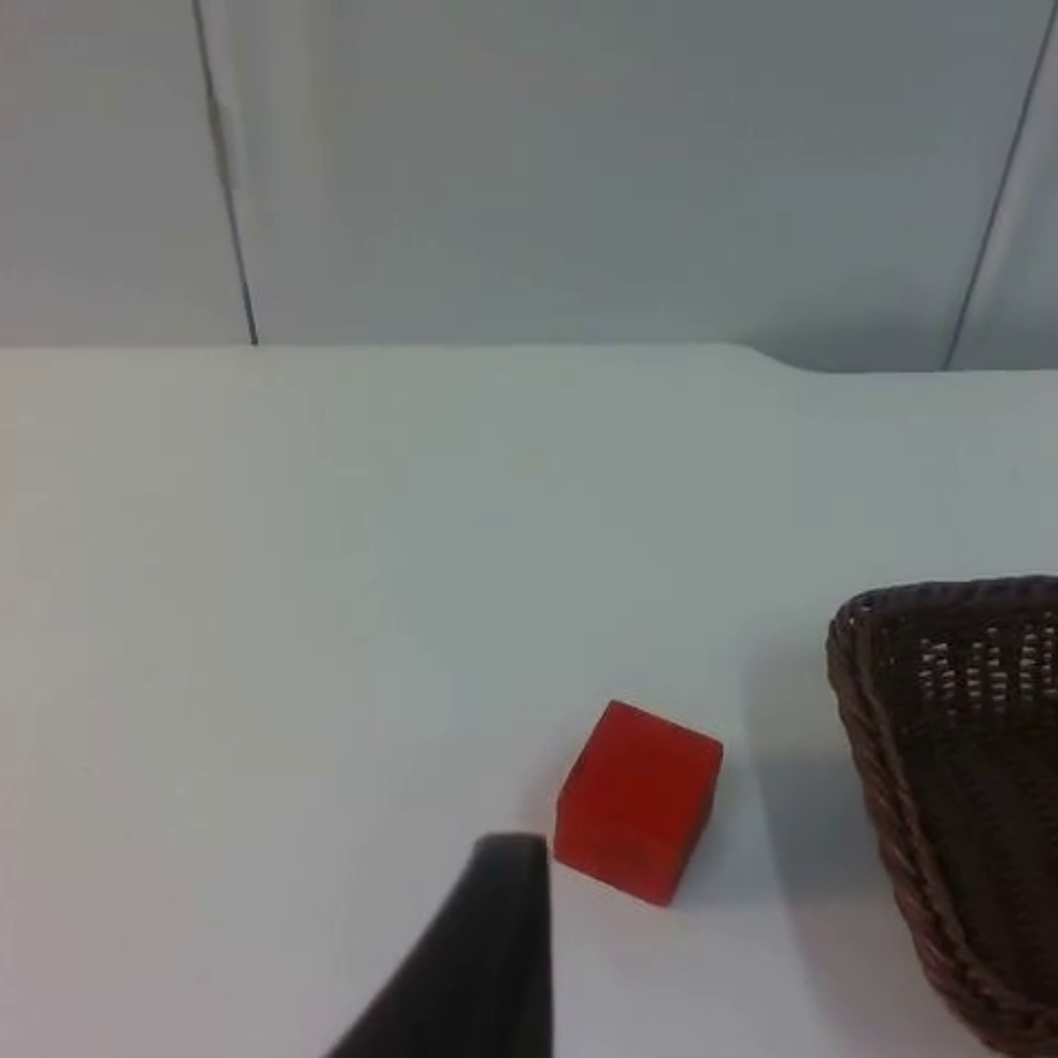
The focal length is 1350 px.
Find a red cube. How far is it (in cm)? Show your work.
Pixel: (638, 792)
Edge pixels: (601, 878), (670, 723)
Size in pixels = √((670 - 601)² + (878 - 723)²) = 170 px
Physical size ≈ 6.5 cm
Distance = focal length × physical size / size in pixels = 1350 × 6.5 / 170 = 51.6 cm
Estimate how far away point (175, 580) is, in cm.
61.8
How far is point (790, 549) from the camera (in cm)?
65.6
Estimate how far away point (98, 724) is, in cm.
56.2
